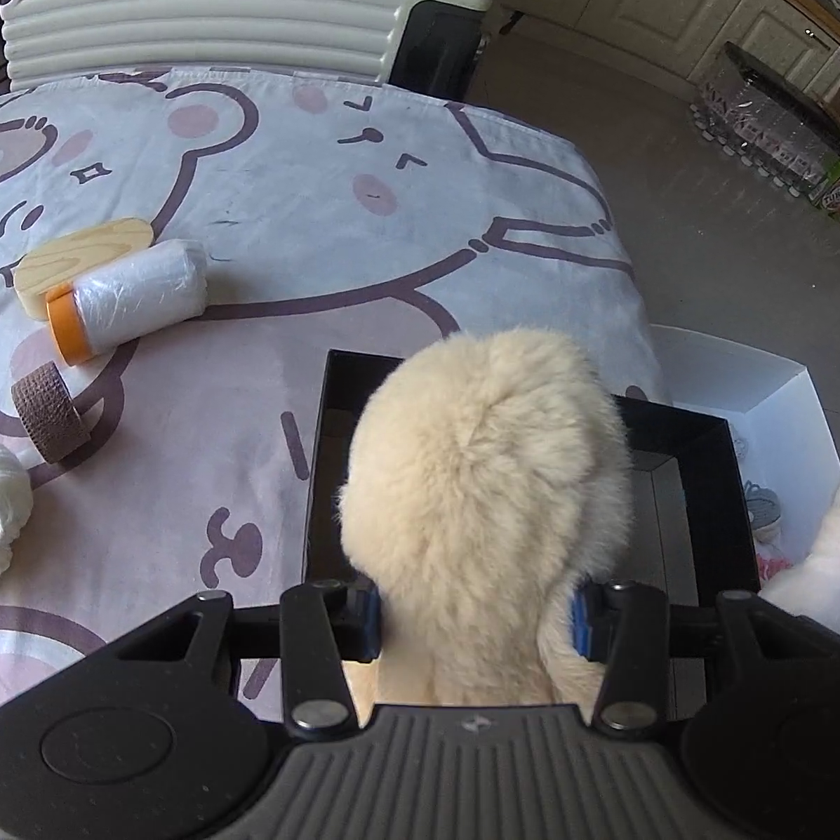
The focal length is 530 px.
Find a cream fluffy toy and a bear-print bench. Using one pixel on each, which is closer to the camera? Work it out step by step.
Cream fluffy toy: at (487, 490), depth ≈ 11.2 cm
Bear-print bench: at (336, 209), depth ≈ 31.8 cm
Compare the depths: 11.2 < 31.8
Answer: cream fluffy toy
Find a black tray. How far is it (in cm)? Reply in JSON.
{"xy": [329, 462], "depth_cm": 18.7}
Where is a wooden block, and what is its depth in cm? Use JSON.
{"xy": [83, 265], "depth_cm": 22.0}
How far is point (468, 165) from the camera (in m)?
0.38
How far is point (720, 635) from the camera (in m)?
0.08
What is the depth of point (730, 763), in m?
0.05
